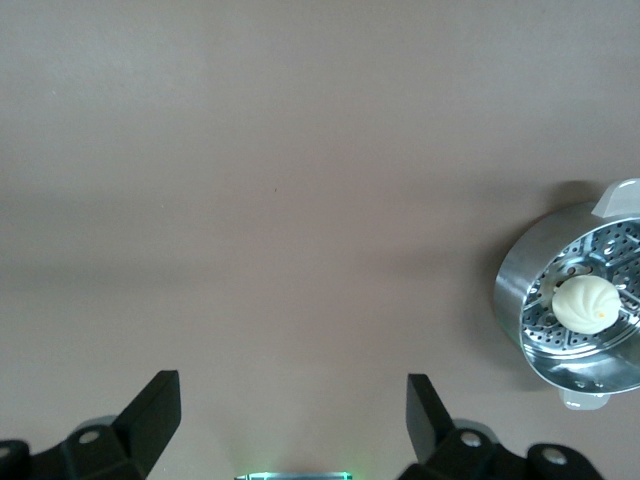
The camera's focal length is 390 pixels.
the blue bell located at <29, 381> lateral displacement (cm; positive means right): Blue bell not found.
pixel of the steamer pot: <515, 301>
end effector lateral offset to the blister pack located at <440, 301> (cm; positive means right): Not visible.
